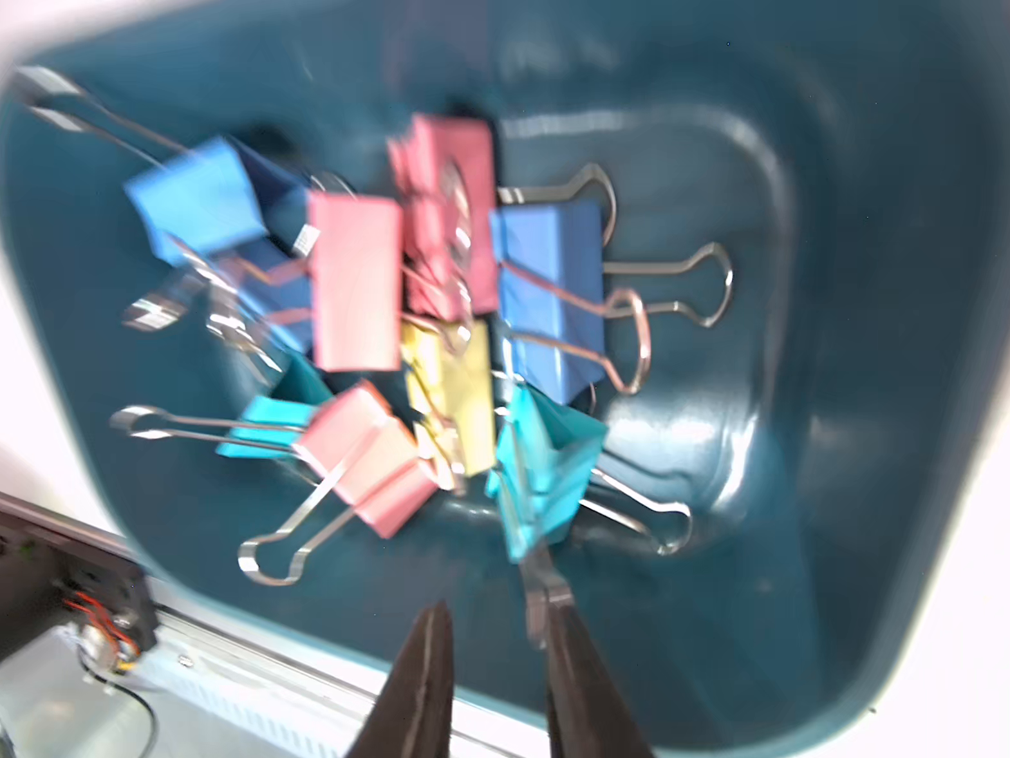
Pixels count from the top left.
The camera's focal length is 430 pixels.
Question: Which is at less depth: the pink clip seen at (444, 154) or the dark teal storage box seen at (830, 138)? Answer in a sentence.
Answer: Looking at the pink clip seen at (444, 154) and the dark teal storage box seen at (830, 138), what sits nearer the lens is the dark teal storage box.

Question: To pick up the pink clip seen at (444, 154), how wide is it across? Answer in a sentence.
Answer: Measured across, the pink clip seen at (444, 154) comes to 2.7cm.

